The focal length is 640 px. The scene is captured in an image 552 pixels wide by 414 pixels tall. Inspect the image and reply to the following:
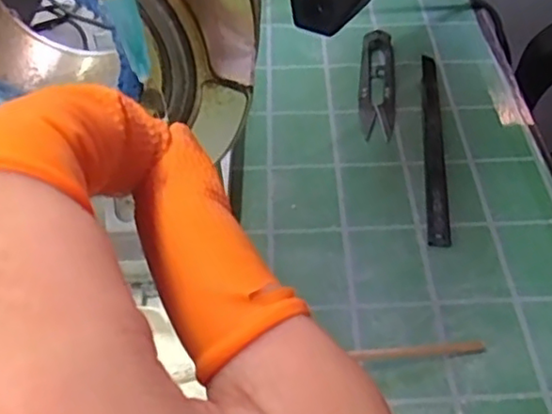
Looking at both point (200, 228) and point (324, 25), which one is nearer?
point (200, 228)

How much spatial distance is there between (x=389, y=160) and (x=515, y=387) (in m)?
0.146

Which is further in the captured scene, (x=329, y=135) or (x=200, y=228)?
(x=329, y=135)

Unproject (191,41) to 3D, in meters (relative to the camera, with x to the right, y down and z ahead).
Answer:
(-0.023, -0.046, 0.177)

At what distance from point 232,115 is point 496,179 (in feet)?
0.670

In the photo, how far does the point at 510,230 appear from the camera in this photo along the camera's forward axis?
322mm

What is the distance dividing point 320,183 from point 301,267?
0.195 feet

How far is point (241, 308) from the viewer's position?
10.5 centimetres

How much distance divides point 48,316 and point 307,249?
257 millimetres

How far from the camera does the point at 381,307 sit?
29.5 cm

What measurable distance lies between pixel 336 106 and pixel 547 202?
139 mm

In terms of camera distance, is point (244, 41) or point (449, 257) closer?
point (244, 41)

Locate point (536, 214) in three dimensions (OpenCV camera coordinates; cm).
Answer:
(13.7, 0.4, 32.8)

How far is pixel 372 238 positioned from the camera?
0.324 metres

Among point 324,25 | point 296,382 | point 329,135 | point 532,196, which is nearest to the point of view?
point 296,382

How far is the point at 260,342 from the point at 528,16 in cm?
79.3

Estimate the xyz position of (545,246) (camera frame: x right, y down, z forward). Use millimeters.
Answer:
(137, 20, 315)

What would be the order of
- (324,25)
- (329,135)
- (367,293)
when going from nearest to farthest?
(324,25) → (367,293) → (329,135)

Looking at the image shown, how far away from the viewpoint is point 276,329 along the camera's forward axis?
10.3 centimetres

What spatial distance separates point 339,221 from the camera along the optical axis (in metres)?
0.332

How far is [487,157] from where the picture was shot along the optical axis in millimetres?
359

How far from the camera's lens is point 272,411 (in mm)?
94

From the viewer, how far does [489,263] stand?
1.013 feet
